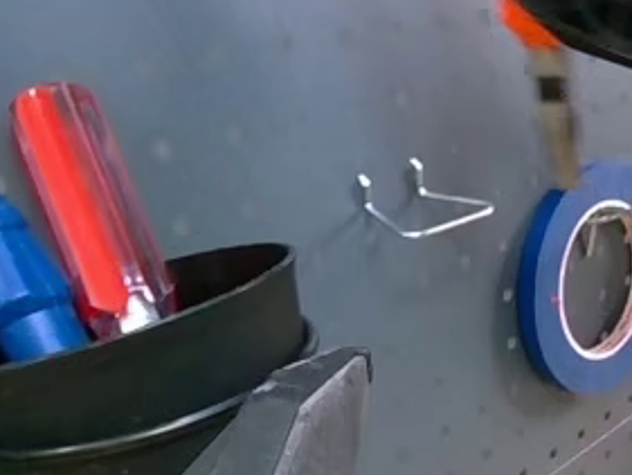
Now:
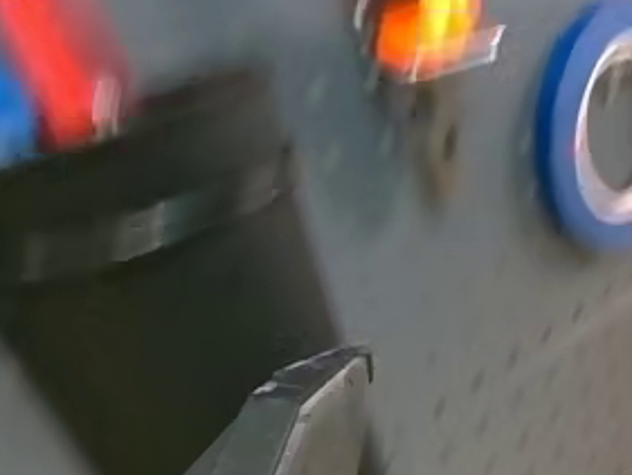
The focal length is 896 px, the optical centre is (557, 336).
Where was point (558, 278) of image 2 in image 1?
[537, 420]
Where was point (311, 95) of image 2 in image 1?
[316, 257]
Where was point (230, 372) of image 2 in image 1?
out of view
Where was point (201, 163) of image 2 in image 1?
[238, 357]
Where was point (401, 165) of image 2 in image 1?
[395, 319]
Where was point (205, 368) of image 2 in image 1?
out of view
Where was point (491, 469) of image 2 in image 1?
out of view
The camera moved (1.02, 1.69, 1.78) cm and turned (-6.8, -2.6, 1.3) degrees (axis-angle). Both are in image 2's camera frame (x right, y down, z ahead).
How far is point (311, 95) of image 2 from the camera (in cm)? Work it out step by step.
Same point in image 1: (316, 257)
Lens distortion: small
With the camera's turn undone = (316, 257) rotated by (6.8, 2.6, -1.3) degrees = (352, 155)
Shift in y = 155 - 95 = 60 px
Pixels from centre = 155 - 336 = -181 px
Depth = (focal length * move down - pixels from centre * move ahead) / shift = (896 * 1.69 - (-181) * 1.78) / 60 = (1514.24 - (-322.18)) / 60 = 1836.42 / 60 = 30.6 cm
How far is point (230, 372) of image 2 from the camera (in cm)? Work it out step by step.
Same point in image 1: out of view, so can't triangulate
Depth by eye ≈ 18.7 cm
